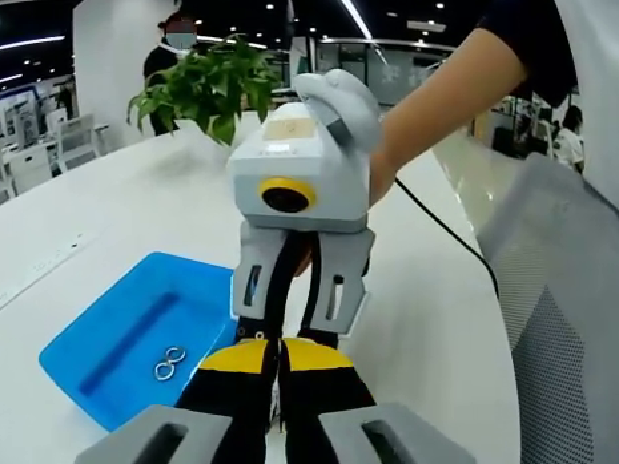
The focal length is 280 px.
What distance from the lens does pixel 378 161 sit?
0.198m

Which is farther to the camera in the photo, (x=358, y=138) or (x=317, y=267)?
(x=317, y=267)

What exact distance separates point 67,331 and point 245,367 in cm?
17.9

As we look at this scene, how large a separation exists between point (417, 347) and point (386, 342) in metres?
0.029

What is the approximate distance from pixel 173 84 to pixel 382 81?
5.550 meters

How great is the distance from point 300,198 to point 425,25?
615.8 cm

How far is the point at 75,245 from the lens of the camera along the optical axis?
33.5 cm

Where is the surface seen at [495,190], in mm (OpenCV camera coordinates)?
(2339, -457, 2910)

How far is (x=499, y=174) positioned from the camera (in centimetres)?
345.1

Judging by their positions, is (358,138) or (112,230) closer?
(358,138)

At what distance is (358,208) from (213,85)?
1.770ft

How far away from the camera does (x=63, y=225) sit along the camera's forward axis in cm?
38.8

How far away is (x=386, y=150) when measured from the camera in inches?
8.04

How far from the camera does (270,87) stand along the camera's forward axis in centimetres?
61.9

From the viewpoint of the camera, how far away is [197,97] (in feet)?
1.838

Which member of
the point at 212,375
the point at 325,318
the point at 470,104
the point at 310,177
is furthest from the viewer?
the point at 470,104

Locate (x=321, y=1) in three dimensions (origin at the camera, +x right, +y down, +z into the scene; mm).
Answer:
(354, -3885, 3606)

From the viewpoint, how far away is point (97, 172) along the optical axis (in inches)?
26.90

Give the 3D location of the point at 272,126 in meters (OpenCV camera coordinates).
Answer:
(-0.017, -0.051, 0.128)

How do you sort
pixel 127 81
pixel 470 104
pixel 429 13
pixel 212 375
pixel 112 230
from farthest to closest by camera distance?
pixel 429 13, pixel 127 81, pixel 112 230, pixel 470 104, pixel 212 375

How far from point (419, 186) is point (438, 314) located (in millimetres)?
363

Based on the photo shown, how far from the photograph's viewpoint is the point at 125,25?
1.974 m

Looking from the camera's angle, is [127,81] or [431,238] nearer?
[431,238]
